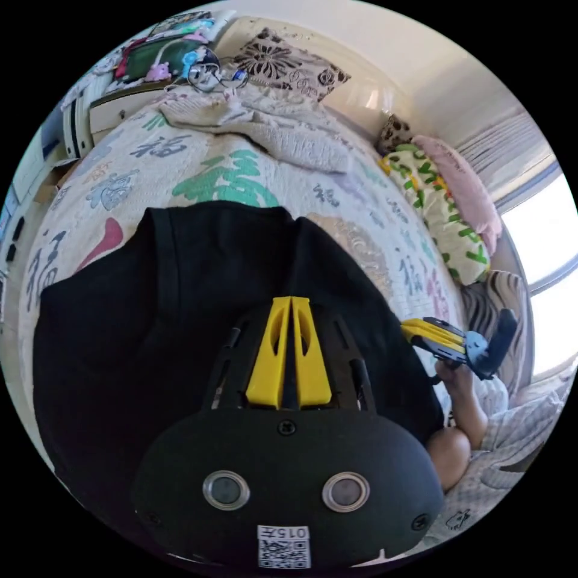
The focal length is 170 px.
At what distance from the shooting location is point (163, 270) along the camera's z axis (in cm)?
13.9

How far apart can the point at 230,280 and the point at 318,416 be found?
15.4 cm

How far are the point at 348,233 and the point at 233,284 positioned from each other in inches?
9.91

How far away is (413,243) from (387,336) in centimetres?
43.7

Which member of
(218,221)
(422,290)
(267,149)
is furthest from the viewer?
(422,290)

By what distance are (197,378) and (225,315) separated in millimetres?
66

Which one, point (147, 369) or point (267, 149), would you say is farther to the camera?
point (267, 149)

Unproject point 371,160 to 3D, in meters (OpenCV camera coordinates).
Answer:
(0.420, -0.708, 0.670)

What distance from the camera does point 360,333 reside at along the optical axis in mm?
225

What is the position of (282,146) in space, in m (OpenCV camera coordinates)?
(-0.020, -0.319, 0.281)

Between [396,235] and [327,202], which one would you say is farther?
[396,235]

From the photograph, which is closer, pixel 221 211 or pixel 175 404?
pixel 175 404

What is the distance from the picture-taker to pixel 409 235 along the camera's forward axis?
49.6 cm

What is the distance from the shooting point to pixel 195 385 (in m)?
0.13

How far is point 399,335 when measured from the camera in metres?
0.25

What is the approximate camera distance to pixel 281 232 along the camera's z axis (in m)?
0.22

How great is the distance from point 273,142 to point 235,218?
24.1 centimetres

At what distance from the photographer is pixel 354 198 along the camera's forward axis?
0.39 meters

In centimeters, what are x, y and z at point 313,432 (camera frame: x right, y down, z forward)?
(0.7, 4.6, 4.5)

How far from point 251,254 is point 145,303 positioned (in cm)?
12.7

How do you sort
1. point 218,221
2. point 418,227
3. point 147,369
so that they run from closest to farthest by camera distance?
point 147,369 < point 218,221 < point 418,227

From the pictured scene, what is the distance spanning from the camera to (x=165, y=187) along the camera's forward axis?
7.04 inches

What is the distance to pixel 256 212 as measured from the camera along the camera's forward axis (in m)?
0.21
